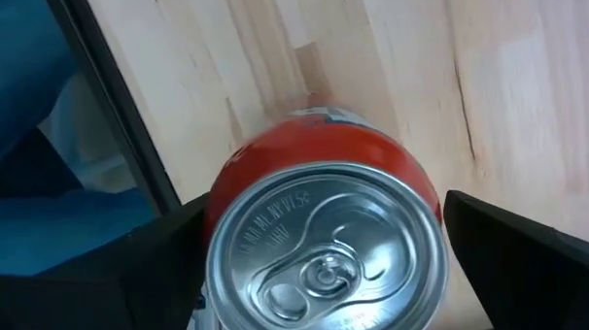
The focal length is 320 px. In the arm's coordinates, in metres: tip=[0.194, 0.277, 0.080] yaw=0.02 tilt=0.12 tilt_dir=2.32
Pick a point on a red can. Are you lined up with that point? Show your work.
Red can: pixel (326, 248)
Going straight down, the gripper lands at: (340, 211)
Gap right in the picture: about -0.004 m
Gap up in the picture: about 0.004 m
Picture right, in the arm's axes = (cos(yaw), sin(yaw)) = (cos(0.02), sin(0.02)) = (1.000, 0.020)
Picture up, in the arm's axes = (-sin(yaw), cos(yaw)) = (-0.020, 1.000)
Move = gap right * picture right + gap up * picture up = -0.004 * (1.000, 0.020) + 0.004 * (-0.020, 1.000) = (-0.004, 0.004) m
Target = tip + move = (0.194, 0.277) + (-0.004, 0.004) = (0.190, 0.281) m
Length of the move = sqrt((-0.004)^2 + 0.004^2) = 0.006 m
Lined up (within 0.02 m)? 0.006 < 0.02, so yes
